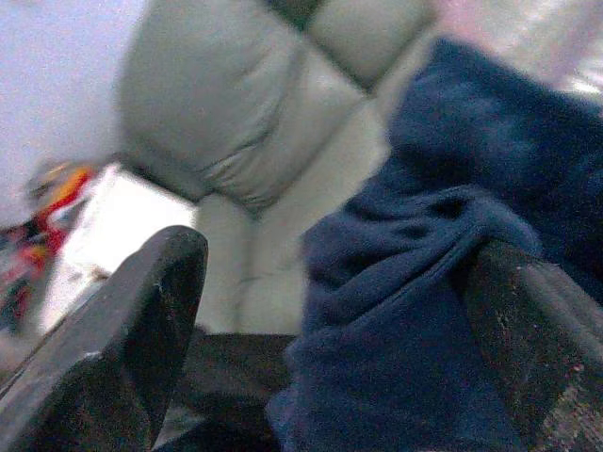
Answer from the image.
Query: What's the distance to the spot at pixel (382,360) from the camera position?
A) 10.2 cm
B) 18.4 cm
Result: A)
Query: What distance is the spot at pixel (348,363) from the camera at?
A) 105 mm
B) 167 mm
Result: A)
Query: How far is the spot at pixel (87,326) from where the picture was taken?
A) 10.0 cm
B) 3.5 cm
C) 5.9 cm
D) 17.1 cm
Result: C)
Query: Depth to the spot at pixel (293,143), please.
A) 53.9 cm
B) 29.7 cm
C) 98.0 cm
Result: C)
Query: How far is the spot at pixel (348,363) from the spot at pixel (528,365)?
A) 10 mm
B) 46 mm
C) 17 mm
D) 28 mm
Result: B)
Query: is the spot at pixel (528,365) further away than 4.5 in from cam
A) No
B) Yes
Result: A)
